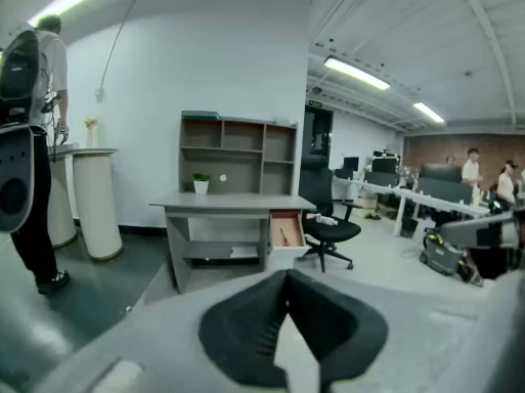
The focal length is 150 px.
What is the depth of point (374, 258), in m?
1.62
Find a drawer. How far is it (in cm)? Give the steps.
Position in the image: (286, 222)
Opposite edges: (270, 234), (302, 234)
Size in the image = 302 − 270 = 32 px
True size ≈ 20.1 cm
Distance = focal length × true size / size in the image = 150 × 20.1 / 32 = 94.2 cm
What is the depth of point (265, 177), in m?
1.32
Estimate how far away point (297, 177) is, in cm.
136.3
